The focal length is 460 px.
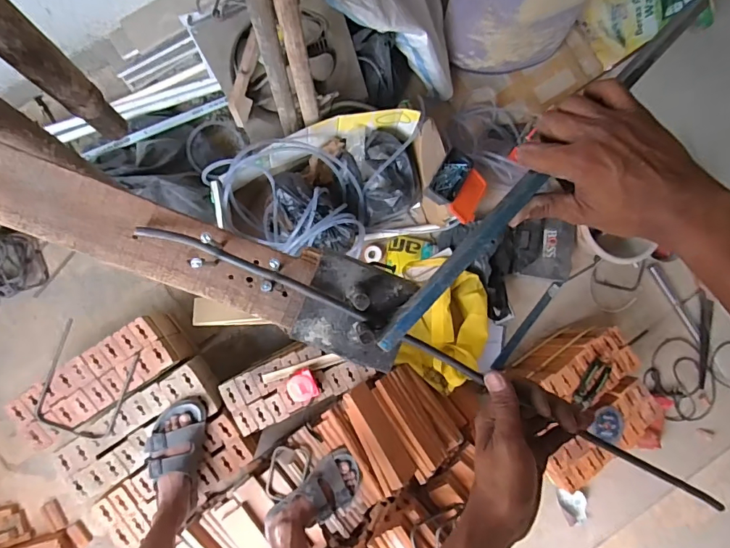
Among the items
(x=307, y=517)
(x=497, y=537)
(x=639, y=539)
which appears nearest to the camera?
(x=497, y=537)

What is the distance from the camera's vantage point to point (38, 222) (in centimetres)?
35.0

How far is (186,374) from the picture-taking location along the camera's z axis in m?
1.037

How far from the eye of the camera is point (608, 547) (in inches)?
55.33

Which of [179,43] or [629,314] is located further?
[629,314]

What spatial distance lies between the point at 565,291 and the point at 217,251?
4.289 feet

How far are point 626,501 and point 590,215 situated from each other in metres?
1.433

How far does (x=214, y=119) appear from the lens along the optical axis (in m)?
1.282

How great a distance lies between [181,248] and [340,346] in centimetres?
15.1

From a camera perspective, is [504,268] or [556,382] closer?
[556,382]

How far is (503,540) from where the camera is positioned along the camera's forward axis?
34.0 cm

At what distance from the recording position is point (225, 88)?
113.1 centimetres

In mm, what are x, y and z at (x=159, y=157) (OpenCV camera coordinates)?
(-503, -284, 1116)

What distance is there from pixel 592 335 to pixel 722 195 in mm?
1005

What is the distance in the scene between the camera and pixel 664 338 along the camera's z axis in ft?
4.742

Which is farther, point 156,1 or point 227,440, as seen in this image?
point 156,1

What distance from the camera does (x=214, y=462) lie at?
104.1 centimetres

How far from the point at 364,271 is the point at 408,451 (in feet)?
2.610

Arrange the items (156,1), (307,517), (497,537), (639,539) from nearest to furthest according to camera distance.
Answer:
(497,537)
(307,517)
(156,1)
(639,539)

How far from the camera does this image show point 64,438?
1.003 m

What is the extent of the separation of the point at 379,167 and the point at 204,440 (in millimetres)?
790

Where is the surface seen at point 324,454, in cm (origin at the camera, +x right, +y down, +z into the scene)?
(-9.8, 43.4, 109.7)

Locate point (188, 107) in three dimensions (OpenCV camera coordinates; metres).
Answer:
(-0.493, -0.463, 1.276)
